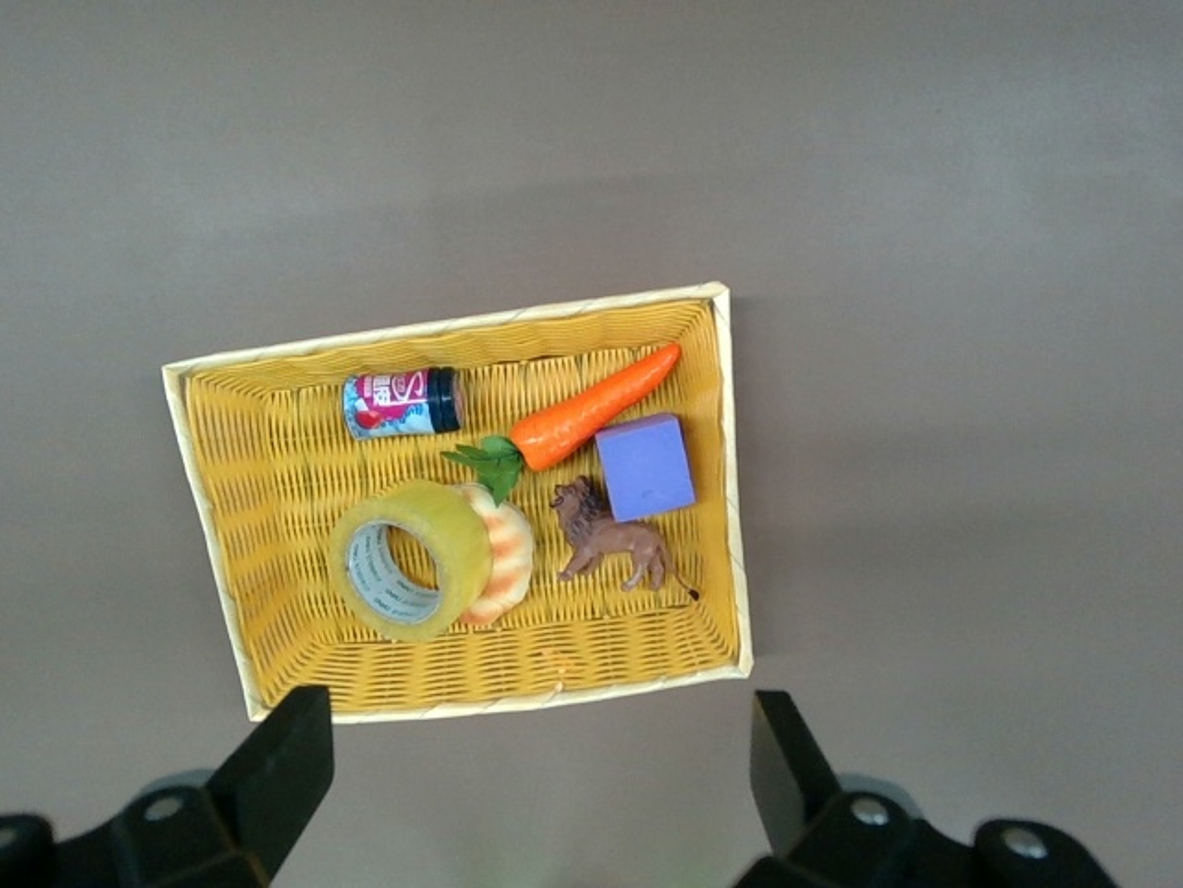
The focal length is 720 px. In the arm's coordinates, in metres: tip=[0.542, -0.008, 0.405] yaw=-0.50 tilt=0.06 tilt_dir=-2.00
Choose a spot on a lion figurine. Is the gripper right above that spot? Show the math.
Lion figurine: pixel (588, 526)
Where the gripper would land: (573, 438)
Error right in the image ≈ 0.011 m
Error up in the image ≈ -0.069 m
Image right, in the arm's axes = (cos(yaw), sin(yaw)) = (cos(-0.50), sin(-0.50)) = (0.878, -0.479)
Image up, in the arm's axes = (-sin(yaw), cos(yaw)) = (0.479, 0.878)
Move = error right × image right + error up × image up = 0.011 × (0.878, -0.479) + (-0.069) × (0.479, 0.878) = (-0.023, -0.066) m
Target = tip + move = (0.542, -0.008) + (-0.023, -0.066) = (0.519, -0.074) m
Length of the move = √((-0.023)² + (-0.066)²) = 0.070 m
Lined up (within 0.02 m)? 0.070 ≥ 0.02, so no
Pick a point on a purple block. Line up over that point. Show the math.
Purple block: pixel (642, 452)
Where the gripper would land: (573, 438)
Error right in the image ≈ 0.048 m
Error up in the image ≈ -0.007 m
Image right, in the arm's axes = (cos(yaw), sin(yaw)) = (cos(-0.50), sin(-0.50)) = (0.878, -0.479)
Image up, in the arm's axes = (-sin(yaw), cos(yaw)) = (0.479, 0.878)
Move = error right × image right + error up × image up = 0.048 × (0.878, -0.479) + (-0.007) × (0.479, 0.878) = (0.039, -0.029) m
Target = tip + move = (0.542, -0.008) + (0.039, -0.029) = (0.581, -0.037) m
Length of the move = √(0.039² + (-0.029)²) = 0.049 m
Lined up before moving (within 0.02 m)? 0.049 ≥ 0.02, so no
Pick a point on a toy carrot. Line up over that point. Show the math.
Toy carrot: pixel (551, 433)
Where the gripper would land: (573, 438)
Error right in the image ≈ -0.016 m
Error up in the image ≈ 0.004 m
Image right, in the arm's axes = (cos(yaw), sin(yaw)) = (cos(-0.50), sin(-0.50)) = (0.878, -0.479)
Image up, in the arm's axes = (-sin(yaw), cos(yaw)) = (0.479, 0.878)
Move = error right × image right + error up × image up = -0.016 × (0.878, -0.479) + 0.004 × (0.479, 0.878) = (-0.012, 0.011) m
Target = tip + move = (0.542, -0.008) + (-0.012, 0.011) = (0.530, 0.003) m
Length of the move = √((-0.012)² + 0.011²) = 0.016 m
Lined up before moving (within 0.02 m)? 0.016 < 0.02, so yes
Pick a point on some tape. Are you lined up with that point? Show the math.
Tape: pixel (409, 611)
Where the gripper would land: (573, 438)
Error right in the image ≈ -0.126 m
Error up in the image ≈ -0.129 m
Image right, in the arm's axes = (cos(yaw), sin(yaw)) = (cos(-0.50), sin(-0.50)) = (0.878, -0.479)
Image up, in the arm's axes = (-sin(yaw), cos(yaw)) = (0.479, 0.878)
Move = error right × image right + error up × image up = -0.126 × (0.878, -0.479) + (-0.129) × (0.479, 0.878) = (-0.172, -0.053) m
Target = tip + move = (0.542, -0.008) + (-0.172, -0.053) = (0.370, -0.061) m
Length of the move = √((-0.172)² + (-0.053)²) = 0.180 m
Lined up (within 0.02 m)? 0.180 ≥ 0.02, so no
